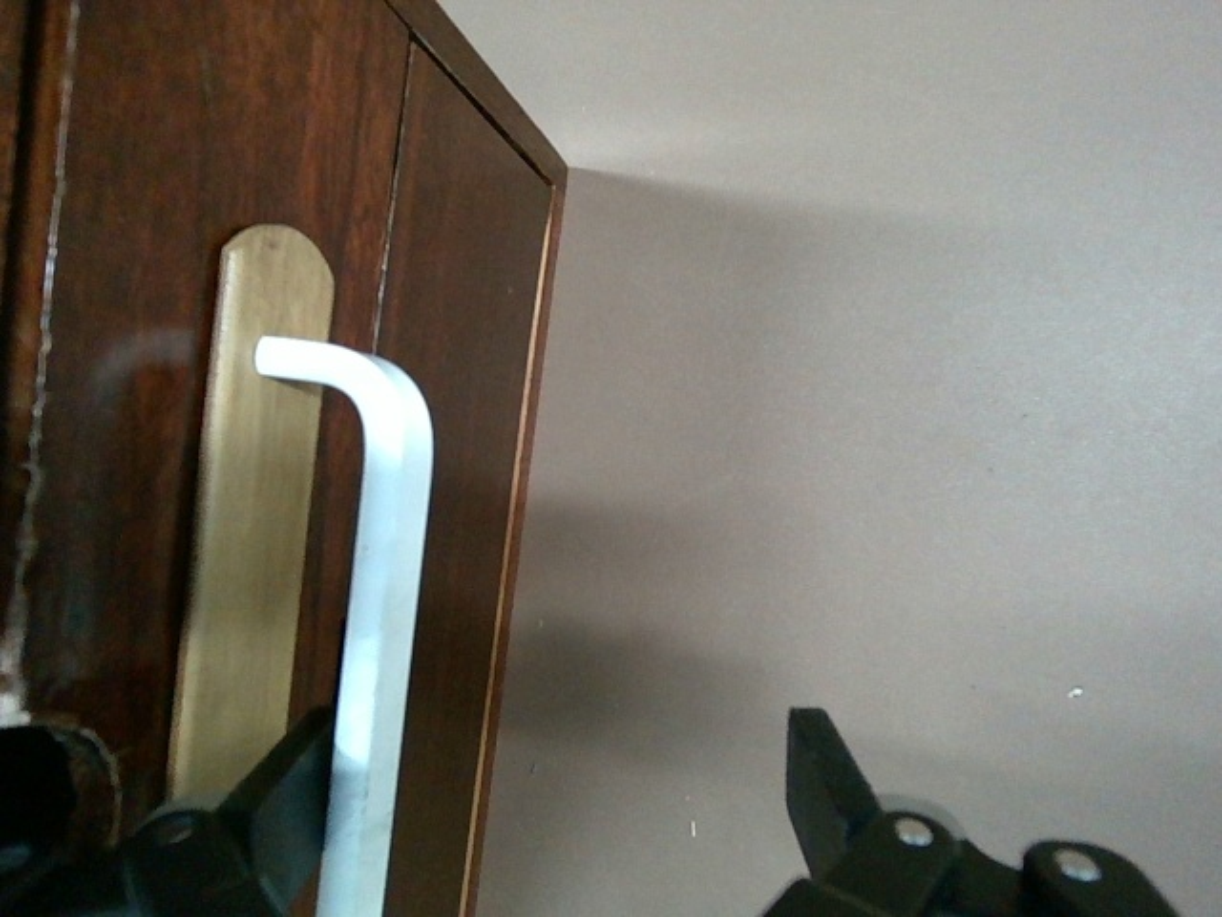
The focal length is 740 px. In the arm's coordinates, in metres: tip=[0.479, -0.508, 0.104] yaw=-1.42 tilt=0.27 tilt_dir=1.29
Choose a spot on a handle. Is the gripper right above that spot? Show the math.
Handle: at (396, 478)
Going straight down, the gripper lands at: (664, 641)
Error right in the image ≈ -0.016 m
Error up in the image ≈ 0.060 m
Image right, in the arm's axes = (cos(yaw), sin(yaw)) = (cos(-1.42), sin(-1.42)) = (0.150, -0.989)
Image up, in the arm's axes = (-sin(yaw), cos(yaw)) = (0.989, 0.150)
Move = error right * image right + error up * image up = -0.016 * (0.150, -0.989) + 0.060 * (0.989, 0.150) = (0.057, 0.025) m
New position = tip + move = (0.479, -0.508) + (0.057, 0.025) = (0.536, -0.483) m
Length of the move = sqrt(0.057^2 + 0.025^2) = 0.062 m
Lined up (within 0.02 m)? 0.062 >= 0.02, so no
